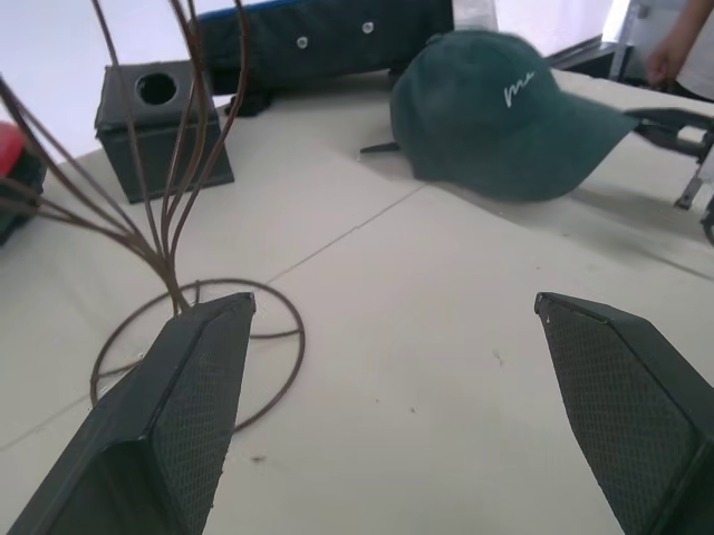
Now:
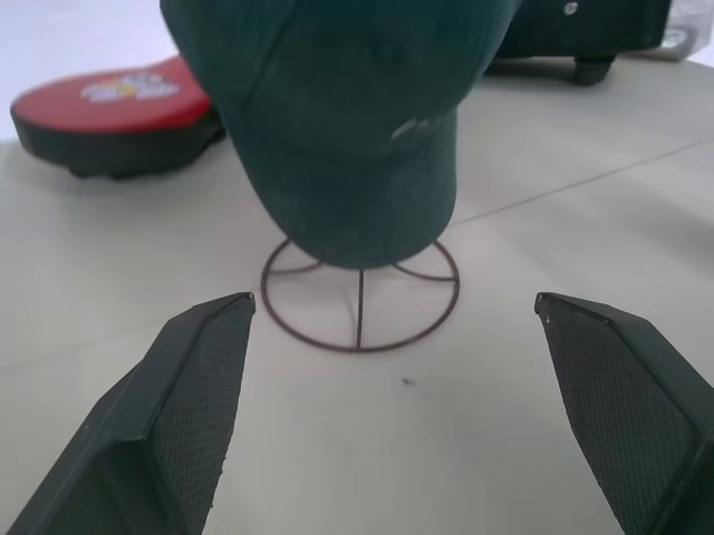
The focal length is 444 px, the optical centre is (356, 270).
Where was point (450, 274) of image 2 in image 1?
[294, 326]
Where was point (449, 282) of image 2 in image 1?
[294, 335]
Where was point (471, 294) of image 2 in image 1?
[314, 343]
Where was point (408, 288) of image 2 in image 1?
[252, 352]
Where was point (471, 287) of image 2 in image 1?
[314, 334]
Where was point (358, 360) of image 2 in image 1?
hidden
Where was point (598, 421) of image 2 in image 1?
on the gripper
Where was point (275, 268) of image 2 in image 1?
[107, 366]
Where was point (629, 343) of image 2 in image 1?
on the gripper
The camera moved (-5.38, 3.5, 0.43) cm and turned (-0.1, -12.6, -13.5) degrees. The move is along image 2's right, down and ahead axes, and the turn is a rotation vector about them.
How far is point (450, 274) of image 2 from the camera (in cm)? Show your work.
Match in image 1: (294, 326)
Lens distortion: small
Corrected for the turn = (294, 326) rotated by (0.1, 12.6, 13.5) degrees = (380, 320)
Shift in x = 380 - 450 = -70 px
Pixels from centre = 380 - 356 = 24 px
Depth = (focal length · move right - pixels from centre · move ahead) / shift = (444 · (-5.38) - 24 · 0.43) / (-70) = (-2388.72 - 10.32) / (-70) = -2399.04 / (-70) = 34.3 cm
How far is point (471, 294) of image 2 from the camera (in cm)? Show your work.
Match in image 1: (314, 343)
Lens distortion: small
Corrected for the turn = (314, 343) rotated by (0.1, 12.6, 13.5) degrees = (395, 342)
Shift in x = 395 - 471 = -76 px
Pixels from centre = 395 - 356 = 39 px
Depth = (focal length · move right - pixels from centre · move ahead) / shift = (444 · (-5.38) - 39 · 0.43) / (-76) = (-2388.72 - 16.77) / (-76) = -2405.49 / (-76) = 31.7 cm
